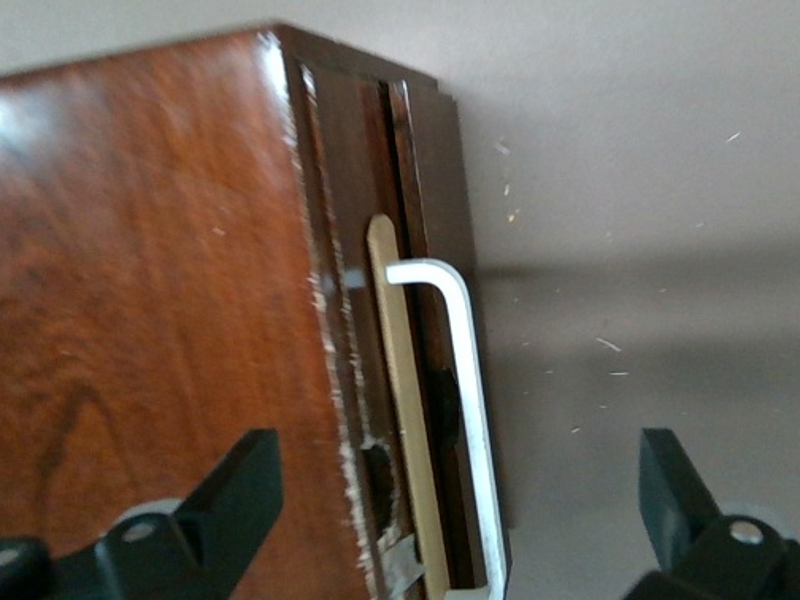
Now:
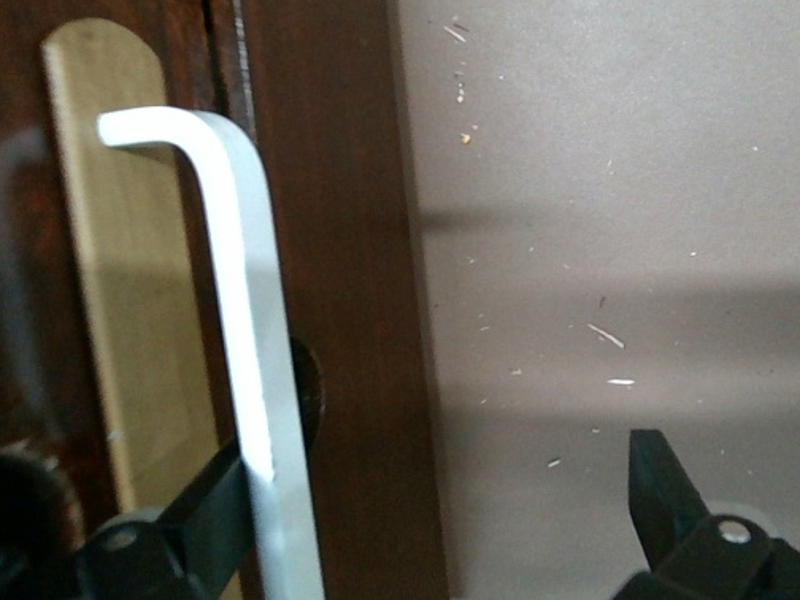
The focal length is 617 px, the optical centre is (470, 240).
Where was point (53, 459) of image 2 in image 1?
[388, 444]
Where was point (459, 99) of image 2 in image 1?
[505, 192]
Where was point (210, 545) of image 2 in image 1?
on the gripper
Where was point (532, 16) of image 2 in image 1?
[554, 138]
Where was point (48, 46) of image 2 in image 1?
[369, 238]
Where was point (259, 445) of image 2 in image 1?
[477, 429]
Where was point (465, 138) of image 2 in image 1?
[510, 218]
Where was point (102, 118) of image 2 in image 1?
[388, 269]
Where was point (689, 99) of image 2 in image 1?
[657, 193]
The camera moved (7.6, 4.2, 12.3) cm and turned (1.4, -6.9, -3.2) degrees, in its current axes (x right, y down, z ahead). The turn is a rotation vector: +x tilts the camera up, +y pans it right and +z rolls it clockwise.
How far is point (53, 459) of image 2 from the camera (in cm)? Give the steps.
Match in image 1: (388, 444)
Lens distortion: small
Corrected for the turn = (388, 444) rotated by (-1.4, 6.9, 3.2) degrees = (451, 456)
Disparity in x = 451 - 53 = 398 px
Pixels from centre = 451 - 470 = -19 px
Depth = (focal length * move right - pixels from centre * move ahead) / disparity = (617 * 7.6 - (-19) * 12.3) / 398 = (4689.2 - (-233.7)) / 398 = 4922.9 / 398 = 12.4 cm
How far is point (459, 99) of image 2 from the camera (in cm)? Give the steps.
Match in image 1: (505, 192)
Lens distortion: small
Corrected for the turn = (505, 192) rotated by (-1.4, 6.9, 3.2) degrees = (583, 211)
Disparity in x = 583 - 459 = 124 px
Pixels from centre = 583 - 470 = 113 px
Depth = (focal length * move right - pixels from centre * move ahead) / disparity = (617 * 7.6 - 113 * 12.3) / 124 = (4689.2 - 1389.9) / 124 = 3299.3 / 124 = 26.6 cm
